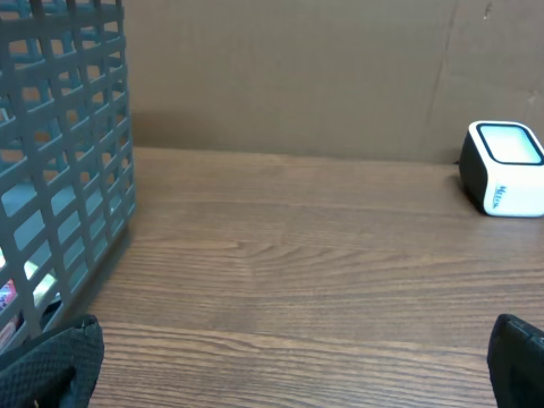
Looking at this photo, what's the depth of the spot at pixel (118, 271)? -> Approximately 370 mm.
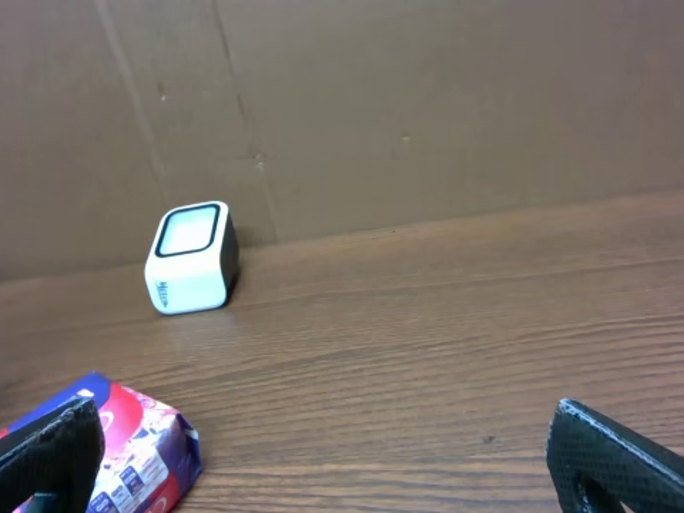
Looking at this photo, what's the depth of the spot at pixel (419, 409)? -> Approximately 335 mm.
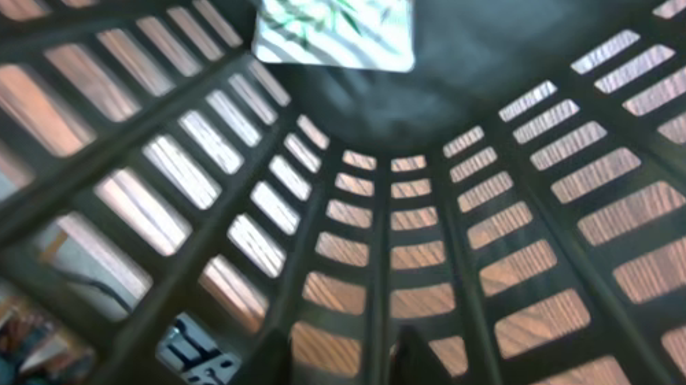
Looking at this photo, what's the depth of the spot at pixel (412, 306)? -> Approximately 148 mm.
